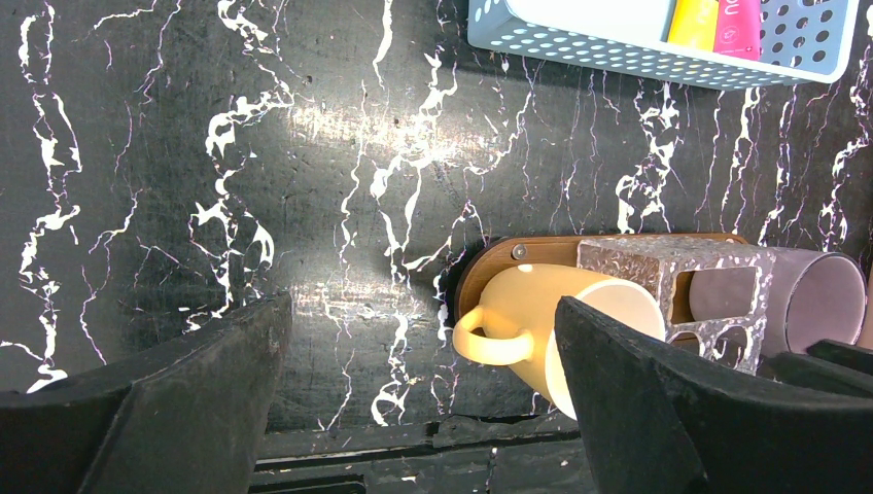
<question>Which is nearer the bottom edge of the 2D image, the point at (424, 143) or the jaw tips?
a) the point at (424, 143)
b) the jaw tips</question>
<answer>b</answer>
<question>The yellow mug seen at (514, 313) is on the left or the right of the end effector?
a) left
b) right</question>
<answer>b</answer>
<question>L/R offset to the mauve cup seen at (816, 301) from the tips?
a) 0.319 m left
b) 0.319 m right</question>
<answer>b</answer>
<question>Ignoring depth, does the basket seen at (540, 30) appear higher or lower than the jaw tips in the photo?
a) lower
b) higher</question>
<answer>b</answer>
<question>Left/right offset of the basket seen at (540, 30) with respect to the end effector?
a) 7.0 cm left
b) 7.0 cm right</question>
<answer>b</answer>
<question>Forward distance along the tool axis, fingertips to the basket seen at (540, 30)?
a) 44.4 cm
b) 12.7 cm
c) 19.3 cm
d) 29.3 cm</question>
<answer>c</answer>
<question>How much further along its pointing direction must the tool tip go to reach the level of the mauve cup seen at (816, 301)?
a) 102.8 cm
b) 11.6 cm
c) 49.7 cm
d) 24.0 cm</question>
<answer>b</answer>
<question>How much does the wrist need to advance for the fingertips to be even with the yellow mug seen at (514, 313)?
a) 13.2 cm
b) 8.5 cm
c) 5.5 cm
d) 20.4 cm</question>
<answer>c</answer>
